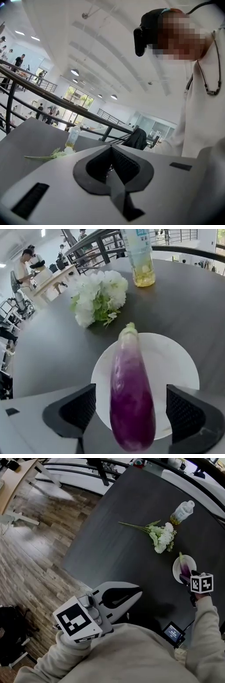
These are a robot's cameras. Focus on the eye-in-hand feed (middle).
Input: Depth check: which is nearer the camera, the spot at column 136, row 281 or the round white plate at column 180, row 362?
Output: The round white plate at column 180, row 362, it seems.
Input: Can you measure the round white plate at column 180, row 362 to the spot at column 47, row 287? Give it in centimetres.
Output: 184.9 centimetres or so.
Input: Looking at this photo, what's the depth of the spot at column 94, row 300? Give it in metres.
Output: It's roughly 0.205 metres from the lens.
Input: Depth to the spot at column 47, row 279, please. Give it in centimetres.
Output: 170.2 centimetres from the camera.
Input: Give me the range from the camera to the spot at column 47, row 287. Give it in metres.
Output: Roughly 1.296 metres from the viewpoint.
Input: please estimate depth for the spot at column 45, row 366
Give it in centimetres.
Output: Estimated at 23.4 centimetres.
